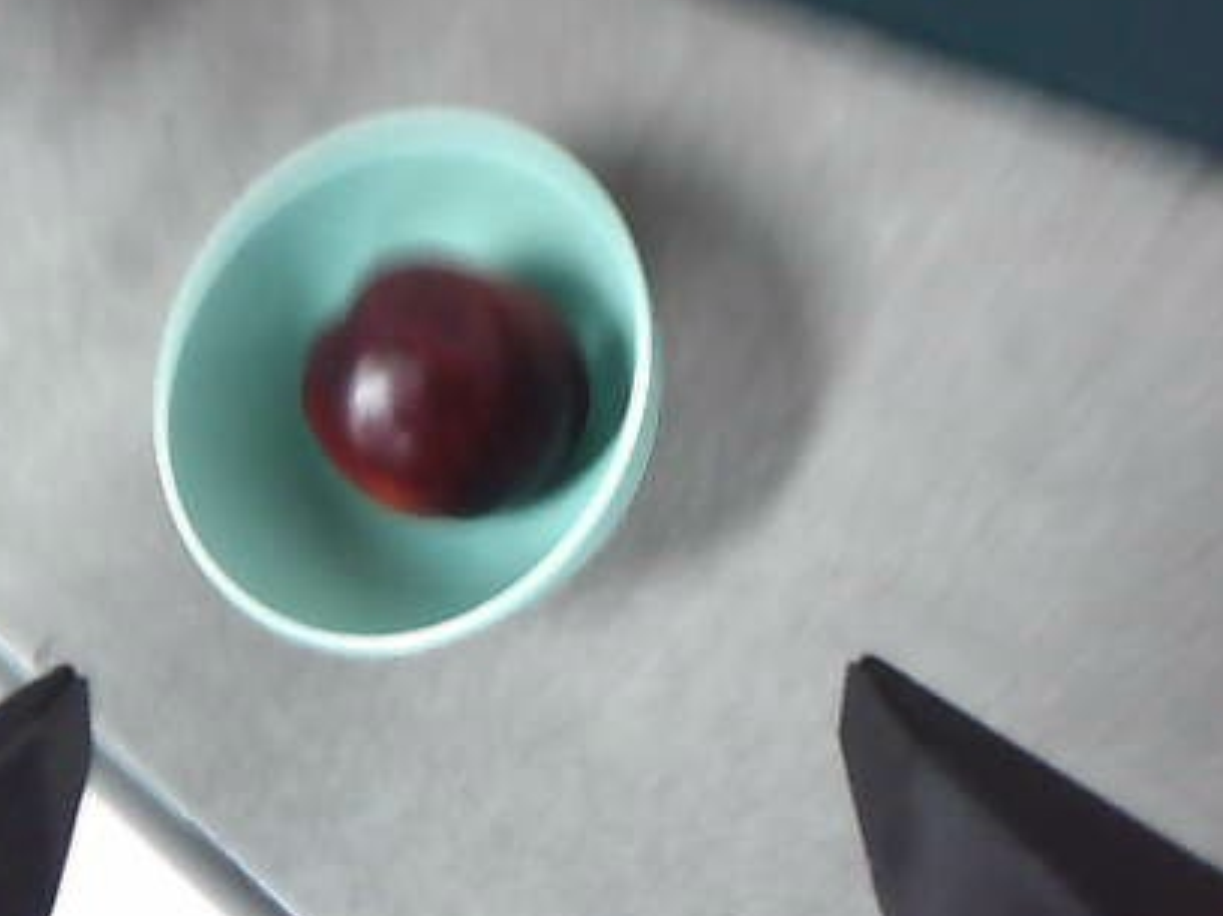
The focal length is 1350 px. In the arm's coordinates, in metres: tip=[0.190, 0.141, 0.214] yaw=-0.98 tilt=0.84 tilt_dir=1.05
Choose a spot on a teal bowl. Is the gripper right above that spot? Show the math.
Teal bowl: at (353, 578)
Spot straight below the gripper: (863, 812)
Gap right in the picture ≈ -0.104 m
Gap up in the picture ≈ 0.052 m
Picture right, in the arm's axes = (cos(yaw), sin(yaw)) = (cos(-0.98), sin(-0.98)) = (0.557, -0.830)
Picture up, in the arm's axes = (-sin(yaw), cos(yaw)) = (0.830, 0.557)
Move = gap right × picture right + gap up × picture up = -0.104 × (0.557, -0.830) + 0.052 × (0.830, 0.557) = (-0.015, 0.115) m
Goal = tip + move = (0.190, 0.141) + (-0.015, 0.115) = (0.175, 0.256) m
Length of the move = √((-0.015)² + 0.115²) = 0.116 m
Lined up (within 0.02 m)? 0.116 ≥ 0.02, so no
